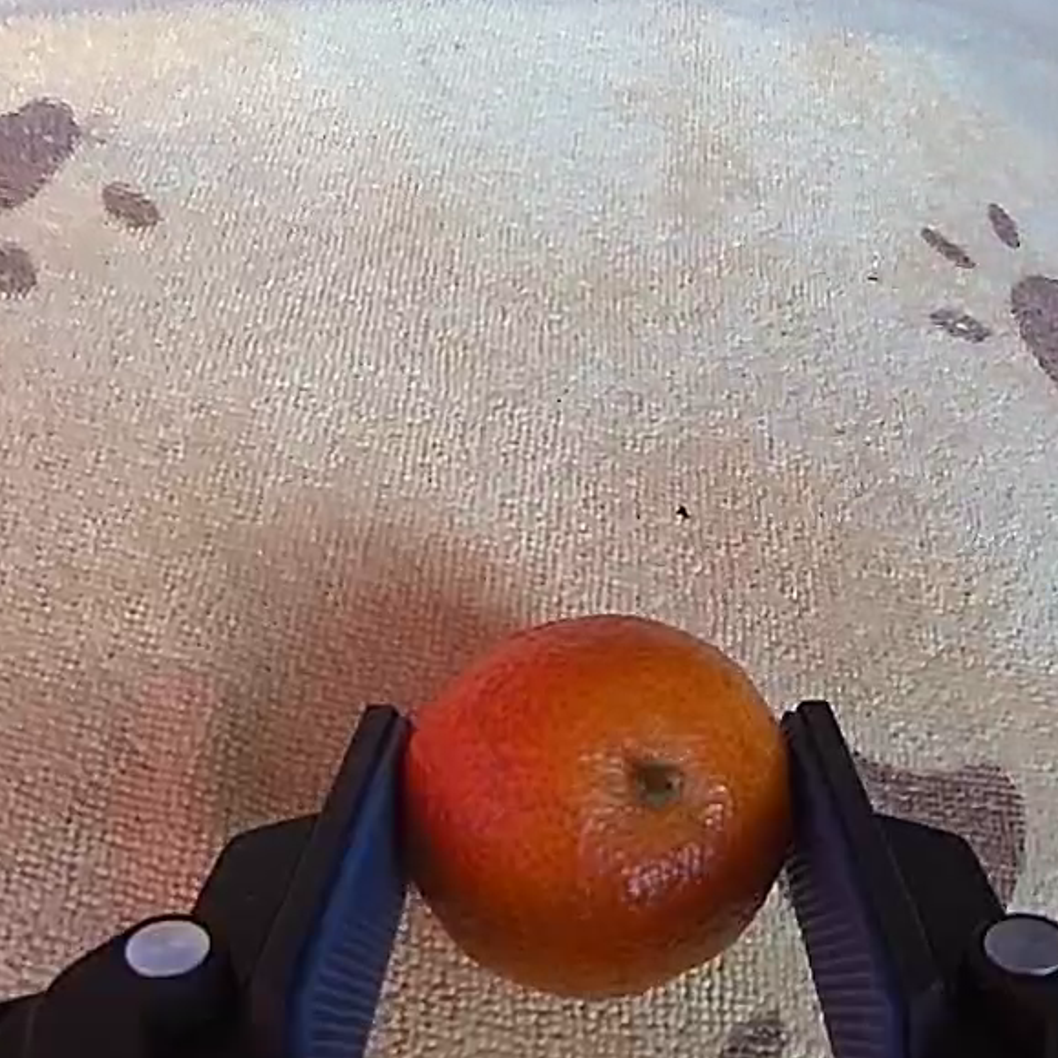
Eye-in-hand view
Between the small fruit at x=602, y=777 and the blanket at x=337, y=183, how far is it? Best guess: 144 mm.
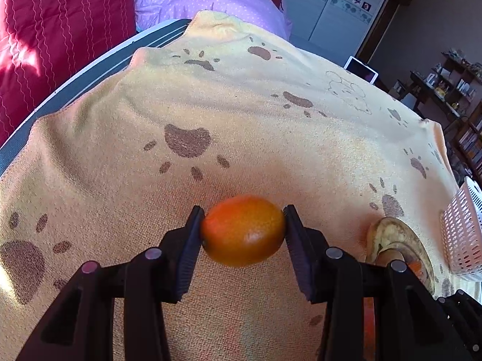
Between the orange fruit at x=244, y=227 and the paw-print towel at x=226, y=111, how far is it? Best guess: 149 mm.
